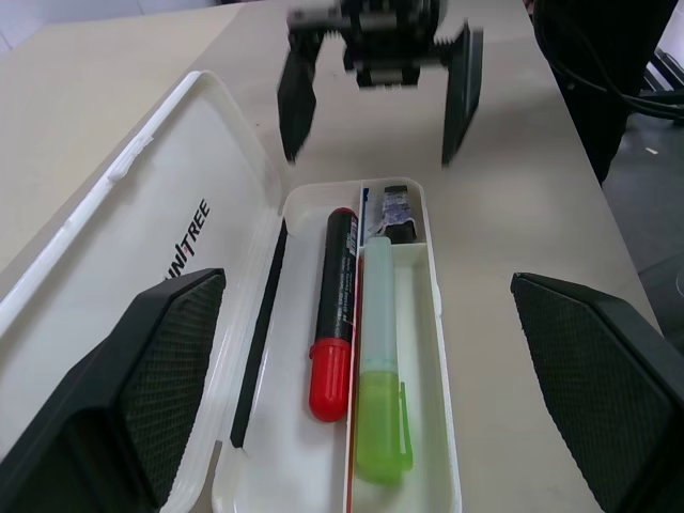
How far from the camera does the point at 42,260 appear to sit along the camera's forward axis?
13.1 centimetres

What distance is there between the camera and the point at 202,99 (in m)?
0.206

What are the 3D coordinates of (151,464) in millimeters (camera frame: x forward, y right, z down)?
(64, -29, 32)

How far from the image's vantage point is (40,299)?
0.421 feet

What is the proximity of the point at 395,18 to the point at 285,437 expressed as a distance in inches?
8.31

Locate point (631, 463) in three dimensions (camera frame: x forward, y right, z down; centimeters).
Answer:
(6.2, 4.4, 3.1)

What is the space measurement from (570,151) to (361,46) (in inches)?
6.44

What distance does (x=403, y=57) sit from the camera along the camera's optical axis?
9.04 inches

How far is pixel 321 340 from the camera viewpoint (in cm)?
20.0

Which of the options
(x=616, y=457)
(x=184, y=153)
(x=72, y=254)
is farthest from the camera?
(x=184, y=153)

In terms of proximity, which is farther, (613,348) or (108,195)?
(108,195)

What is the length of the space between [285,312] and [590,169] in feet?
0.707

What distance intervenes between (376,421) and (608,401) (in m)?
0.112

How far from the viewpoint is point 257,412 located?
0.195 metres

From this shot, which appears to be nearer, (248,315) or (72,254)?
(72,254)

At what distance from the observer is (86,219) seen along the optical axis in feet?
0.472

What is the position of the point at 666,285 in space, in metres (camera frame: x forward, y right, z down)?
(0.220, 0.173, 0.015)

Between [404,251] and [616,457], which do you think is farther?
[404,251]

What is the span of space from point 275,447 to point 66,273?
0.359ft

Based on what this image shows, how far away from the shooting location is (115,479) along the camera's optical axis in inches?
2.38

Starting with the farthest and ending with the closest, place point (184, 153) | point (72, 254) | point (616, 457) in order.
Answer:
1. point (184, 153)
2. point (72, 254)
3. point (616, 457)

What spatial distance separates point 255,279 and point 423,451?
120 millimetres

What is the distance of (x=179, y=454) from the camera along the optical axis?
0.075 meters
